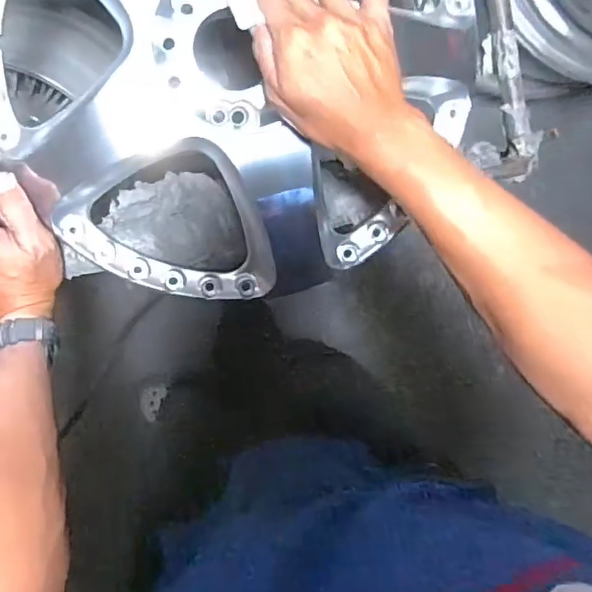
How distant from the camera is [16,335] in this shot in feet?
1.337

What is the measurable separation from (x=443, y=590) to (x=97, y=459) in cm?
100.1

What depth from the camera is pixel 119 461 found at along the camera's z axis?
1157mm

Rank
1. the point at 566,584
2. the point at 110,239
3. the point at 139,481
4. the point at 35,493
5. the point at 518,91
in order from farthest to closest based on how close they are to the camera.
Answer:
the point at 139,481 > the point at 518,91 > the point at 110,239 > the point at 35,493 > the point at 566,584

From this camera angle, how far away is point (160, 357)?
1.168 m

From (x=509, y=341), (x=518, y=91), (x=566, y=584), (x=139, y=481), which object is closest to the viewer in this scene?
(x=566, y=584)

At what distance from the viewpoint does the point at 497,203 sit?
0.363 m

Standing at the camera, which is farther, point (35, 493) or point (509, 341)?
point (509, 341)

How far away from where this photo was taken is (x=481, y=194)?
0.361 metres

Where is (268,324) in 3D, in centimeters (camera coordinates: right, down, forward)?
(-6.5, 4.6, 114.7)

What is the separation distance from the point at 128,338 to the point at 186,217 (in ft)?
2.462

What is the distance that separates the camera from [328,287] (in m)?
1.263

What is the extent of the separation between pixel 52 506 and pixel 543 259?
1.096ft

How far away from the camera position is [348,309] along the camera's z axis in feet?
4.184

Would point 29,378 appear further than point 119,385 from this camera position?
No

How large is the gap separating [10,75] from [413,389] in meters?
0.994

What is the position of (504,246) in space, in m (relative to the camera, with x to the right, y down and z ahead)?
(0.125, -0.035, 0.359)

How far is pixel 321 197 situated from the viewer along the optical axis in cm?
44.4

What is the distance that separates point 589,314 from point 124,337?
97.7 centimetres

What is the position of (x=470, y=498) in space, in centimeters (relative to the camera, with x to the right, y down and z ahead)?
(9.5, 11.0, 36.1)

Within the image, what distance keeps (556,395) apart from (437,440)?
934mm

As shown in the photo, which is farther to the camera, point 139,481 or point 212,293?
point 139,481

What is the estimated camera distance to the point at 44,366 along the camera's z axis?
0.406 meters
